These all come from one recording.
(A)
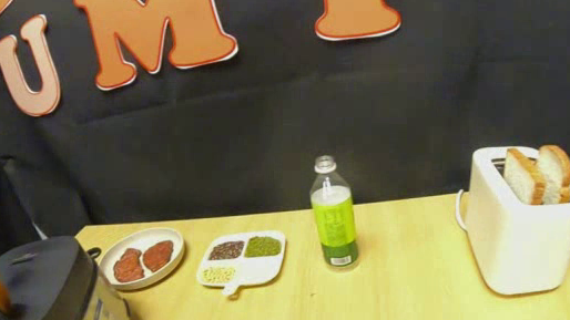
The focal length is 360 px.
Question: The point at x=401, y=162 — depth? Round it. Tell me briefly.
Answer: Its depth is about 73 cm.

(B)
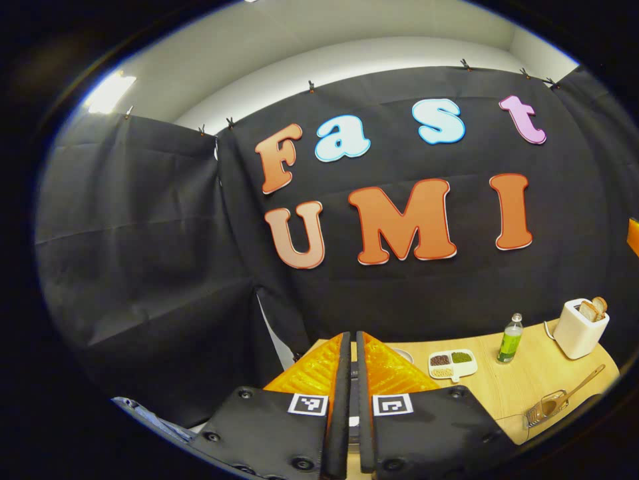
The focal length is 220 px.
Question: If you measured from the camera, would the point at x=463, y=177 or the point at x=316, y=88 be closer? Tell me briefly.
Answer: It looks like the point at x=463, y=177 is nearer.

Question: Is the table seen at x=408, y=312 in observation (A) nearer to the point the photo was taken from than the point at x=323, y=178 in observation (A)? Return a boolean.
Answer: True

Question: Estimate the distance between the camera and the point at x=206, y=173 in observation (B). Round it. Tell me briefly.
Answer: Estimated at 106 cm.

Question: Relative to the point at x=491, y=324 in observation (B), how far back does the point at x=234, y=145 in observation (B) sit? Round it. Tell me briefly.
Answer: 60 cm, approximately.

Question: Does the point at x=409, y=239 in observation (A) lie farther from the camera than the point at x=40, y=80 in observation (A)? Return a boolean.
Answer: False

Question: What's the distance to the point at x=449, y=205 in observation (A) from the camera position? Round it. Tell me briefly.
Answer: Looks like 66 cm.

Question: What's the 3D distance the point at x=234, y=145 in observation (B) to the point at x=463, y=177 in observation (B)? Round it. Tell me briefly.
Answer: About 123 cm.

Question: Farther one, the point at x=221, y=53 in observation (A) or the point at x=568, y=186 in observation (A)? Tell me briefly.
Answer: The point at x=221, y=53 in observation (A) is more distant.

